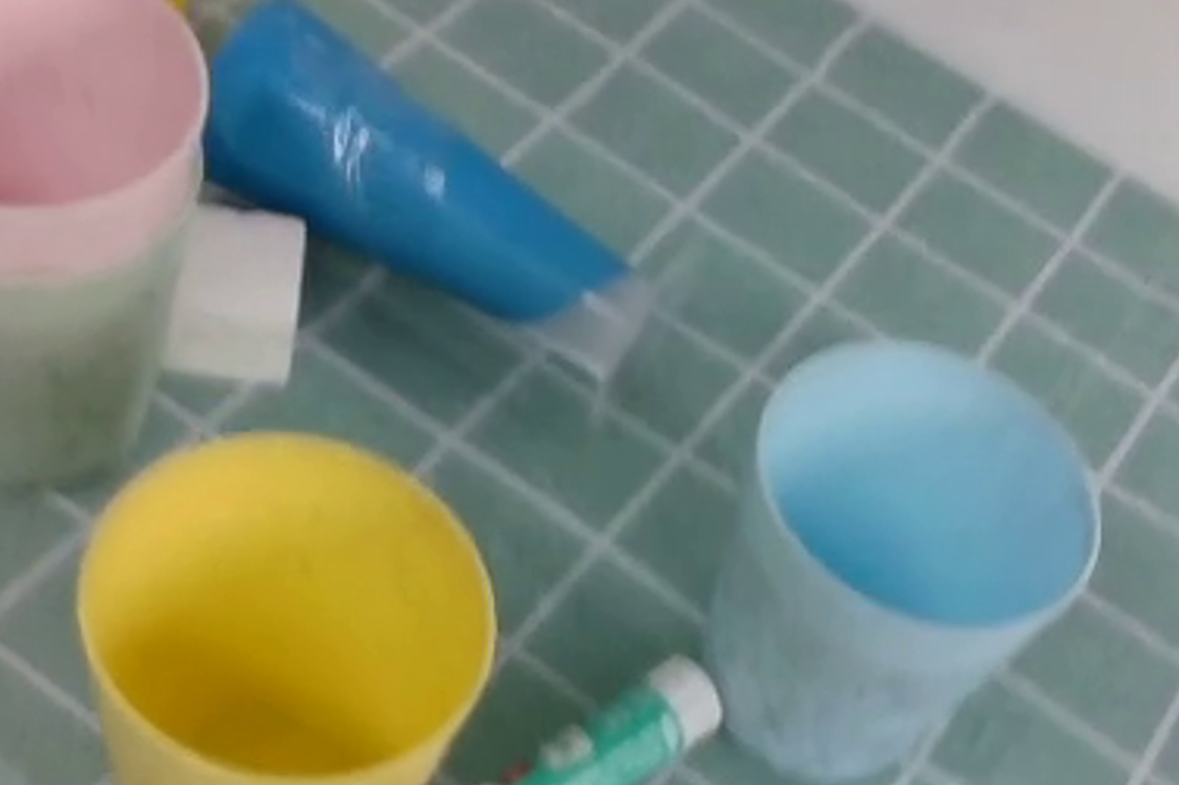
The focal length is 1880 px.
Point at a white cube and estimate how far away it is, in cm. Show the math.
Position in the image: (242, 295)
Edges: (220, 379), (250, 209)
Span in the image = sqrt((250 - 220)^2 + (379 - 209)^2) = 173 px
True span ≈ 4.4 cm
Depth = focal length * true span / span in the image = 1880 * 4.4 / 173 = 47.8 cm
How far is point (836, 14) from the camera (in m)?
0.64
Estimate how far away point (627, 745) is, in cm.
43.8
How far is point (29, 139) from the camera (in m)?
0.44
